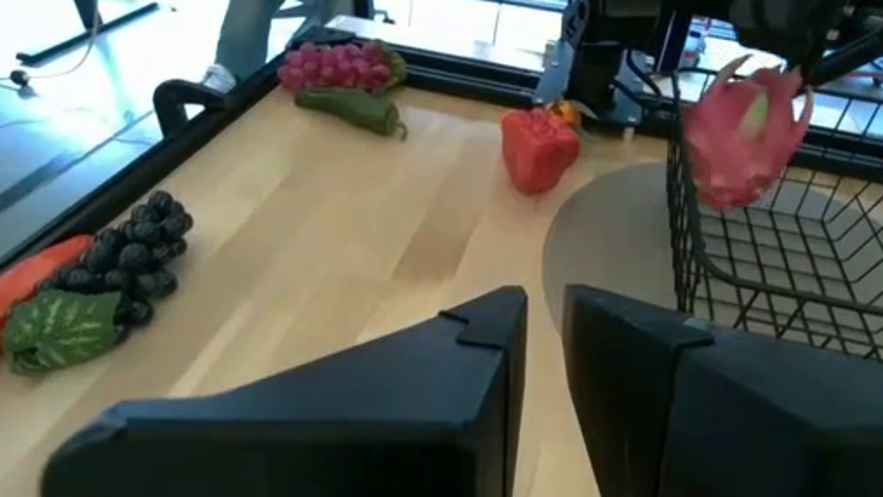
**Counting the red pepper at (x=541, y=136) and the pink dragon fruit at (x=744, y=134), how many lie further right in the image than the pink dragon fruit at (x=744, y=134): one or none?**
none

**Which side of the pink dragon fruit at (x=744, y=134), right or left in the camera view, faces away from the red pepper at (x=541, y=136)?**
right

